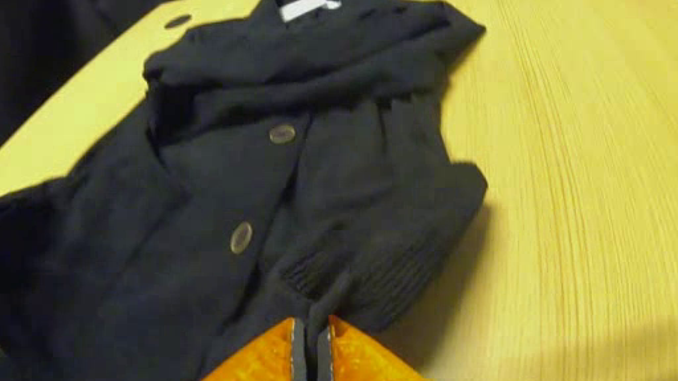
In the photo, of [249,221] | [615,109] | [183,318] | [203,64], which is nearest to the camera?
[183,318]

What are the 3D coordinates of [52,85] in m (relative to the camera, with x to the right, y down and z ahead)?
(-0.707, -0.296, 0.887)

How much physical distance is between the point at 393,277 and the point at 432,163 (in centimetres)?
13.8

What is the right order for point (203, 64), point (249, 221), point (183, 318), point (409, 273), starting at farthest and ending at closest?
point (203, 64), point (249, 221), point (183, 318), point (409, 273)

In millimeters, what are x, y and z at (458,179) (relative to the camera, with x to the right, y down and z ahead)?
(71, -7, 252)

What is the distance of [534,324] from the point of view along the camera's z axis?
0.213m

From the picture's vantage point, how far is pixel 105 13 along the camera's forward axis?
3.191 ft

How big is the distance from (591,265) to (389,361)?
0.583 feet

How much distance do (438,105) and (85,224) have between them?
1.012ft

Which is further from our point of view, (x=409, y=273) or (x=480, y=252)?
(x=480, y=252)

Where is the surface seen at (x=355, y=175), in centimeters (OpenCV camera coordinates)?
(1.2, -1.2, 29.7)

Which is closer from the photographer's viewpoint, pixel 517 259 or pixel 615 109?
pixel 517 259

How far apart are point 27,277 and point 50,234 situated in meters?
0.046

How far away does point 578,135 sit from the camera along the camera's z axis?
0.310m

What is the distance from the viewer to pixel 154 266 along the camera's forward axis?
0.874 feet

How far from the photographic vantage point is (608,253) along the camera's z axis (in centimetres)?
23.2

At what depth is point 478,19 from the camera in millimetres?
484

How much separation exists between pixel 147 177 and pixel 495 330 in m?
0.278

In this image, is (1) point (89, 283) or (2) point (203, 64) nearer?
(1) point (89, 283)

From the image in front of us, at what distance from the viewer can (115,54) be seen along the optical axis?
2.067 ft

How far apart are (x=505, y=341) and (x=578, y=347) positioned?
0.140 ft

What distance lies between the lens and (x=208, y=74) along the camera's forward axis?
1.201 ft

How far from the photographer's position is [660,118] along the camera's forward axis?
0.305 meters
